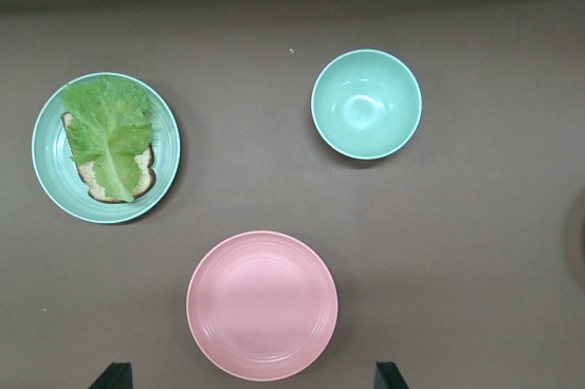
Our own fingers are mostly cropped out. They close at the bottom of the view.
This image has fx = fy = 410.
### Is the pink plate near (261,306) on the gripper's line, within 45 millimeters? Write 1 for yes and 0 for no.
0

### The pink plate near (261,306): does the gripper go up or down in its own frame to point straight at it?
It's down in the gripper's frame.

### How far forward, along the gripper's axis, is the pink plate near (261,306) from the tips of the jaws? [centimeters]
38.5 centimeters along the approach axis.

